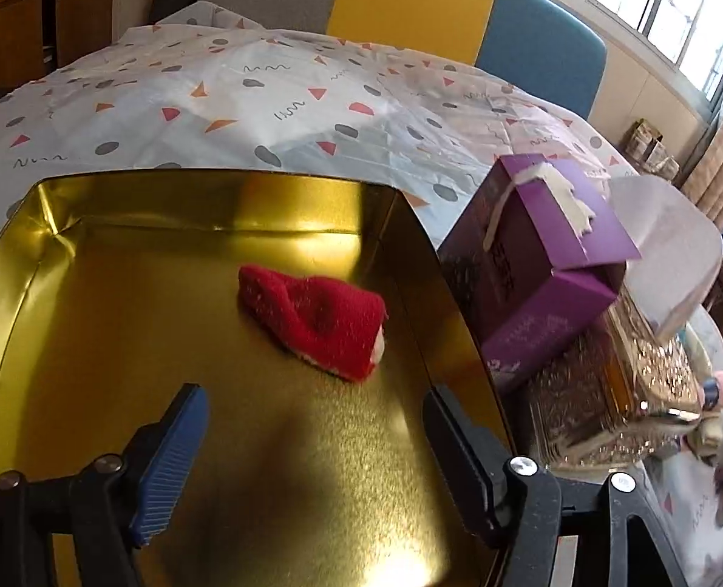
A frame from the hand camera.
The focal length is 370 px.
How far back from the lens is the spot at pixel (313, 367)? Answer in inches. 8.5 inches.
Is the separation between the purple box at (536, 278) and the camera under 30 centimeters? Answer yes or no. Yes.
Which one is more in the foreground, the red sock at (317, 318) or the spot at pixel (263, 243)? The red sock at (317, 318).
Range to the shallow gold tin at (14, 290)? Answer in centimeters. 16.4 centimeters.
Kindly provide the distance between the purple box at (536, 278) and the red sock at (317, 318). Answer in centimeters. 11.6 centimeters.
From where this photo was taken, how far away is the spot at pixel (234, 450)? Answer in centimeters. 17.0 centimeters.
